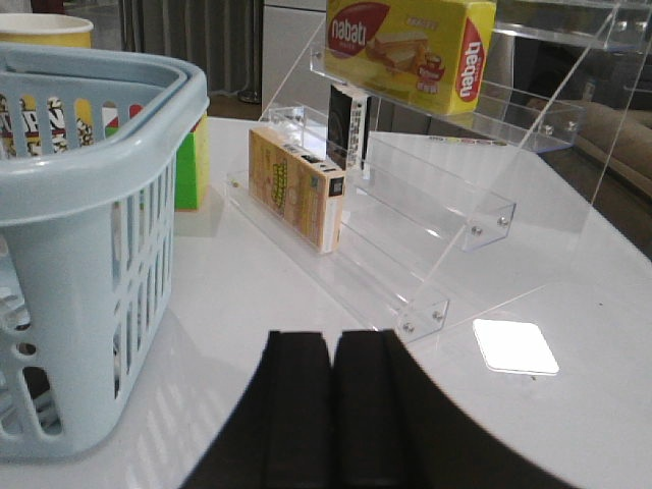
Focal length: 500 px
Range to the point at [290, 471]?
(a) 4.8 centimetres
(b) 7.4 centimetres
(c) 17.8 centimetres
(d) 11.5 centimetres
(b)
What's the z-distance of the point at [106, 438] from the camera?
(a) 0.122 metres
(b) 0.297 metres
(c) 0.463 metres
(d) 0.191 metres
(b)
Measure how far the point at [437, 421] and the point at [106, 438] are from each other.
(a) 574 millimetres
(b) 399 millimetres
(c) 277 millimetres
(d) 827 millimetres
(c)
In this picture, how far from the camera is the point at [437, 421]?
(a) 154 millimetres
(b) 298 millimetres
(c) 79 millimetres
(c)
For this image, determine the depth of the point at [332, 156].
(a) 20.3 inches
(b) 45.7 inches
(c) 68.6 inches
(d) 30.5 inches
(a)
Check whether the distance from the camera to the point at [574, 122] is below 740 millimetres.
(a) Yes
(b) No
(a)
